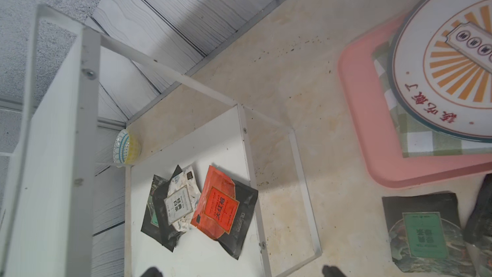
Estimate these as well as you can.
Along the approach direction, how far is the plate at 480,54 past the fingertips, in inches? Still 8.2 in.
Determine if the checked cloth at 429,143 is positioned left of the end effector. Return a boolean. false
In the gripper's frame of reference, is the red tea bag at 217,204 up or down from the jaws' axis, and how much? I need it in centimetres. It's 9.7 cm down in the gripper's frame.
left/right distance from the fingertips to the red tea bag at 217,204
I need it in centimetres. Should be 3.5 cm left.
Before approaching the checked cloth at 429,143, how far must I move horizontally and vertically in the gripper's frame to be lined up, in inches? You'd move 8.9 in right and 1.2 in down.
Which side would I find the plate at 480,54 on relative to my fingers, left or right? I'd say right.
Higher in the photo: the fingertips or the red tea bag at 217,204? In the photo, the red tea bag at 217,204 appears higher than the fingertips.
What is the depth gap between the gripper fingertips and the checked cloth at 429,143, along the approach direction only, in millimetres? 183 mm more.
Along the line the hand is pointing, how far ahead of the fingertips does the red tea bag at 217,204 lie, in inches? Approximately 6.0 in.
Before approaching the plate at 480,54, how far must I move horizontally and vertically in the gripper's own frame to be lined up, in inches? The gripper should go 10.5 in right and 2.4 in up.
